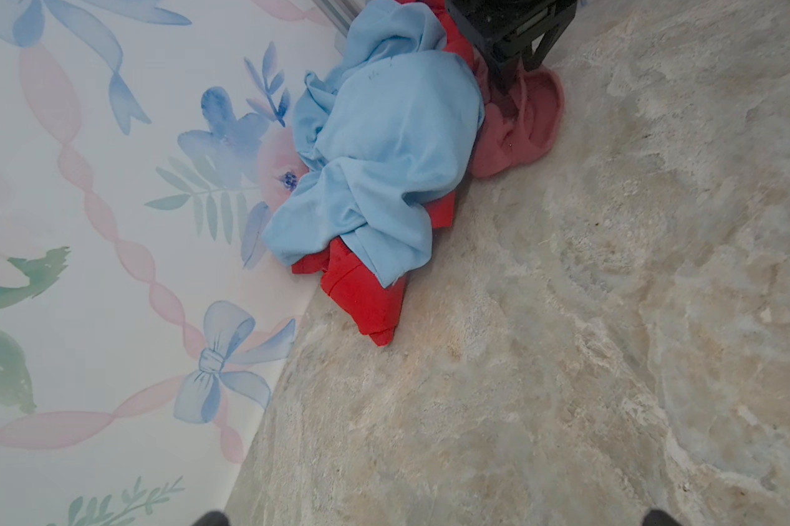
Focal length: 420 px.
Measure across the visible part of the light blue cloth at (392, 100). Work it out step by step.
Real size ≈ 28.0 cm
Edge pixels: (345, 242), (424, 5)
Size in the image = √((424 − 345)² + (242 − 5)²) = 250 px
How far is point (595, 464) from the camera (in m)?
0.26
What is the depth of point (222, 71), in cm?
53.3
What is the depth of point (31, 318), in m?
0.41
